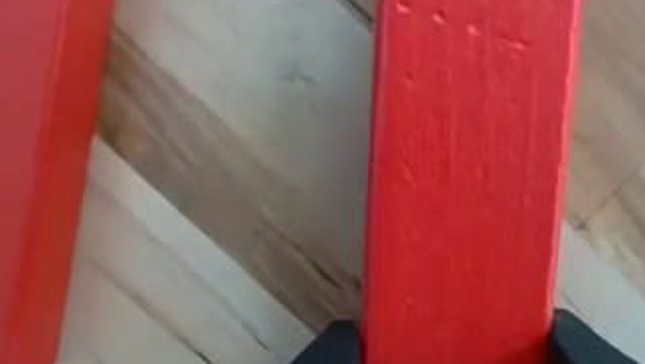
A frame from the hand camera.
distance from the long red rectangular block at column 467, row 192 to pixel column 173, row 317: 53 millimetres
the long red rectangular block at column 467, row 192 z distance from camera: 86 millimetres
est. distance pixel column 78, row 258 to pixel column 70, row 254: 2 millimetres
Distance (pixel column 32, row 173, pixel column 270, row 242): 35 millimetres
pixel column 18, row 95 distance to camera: 92 millimetres
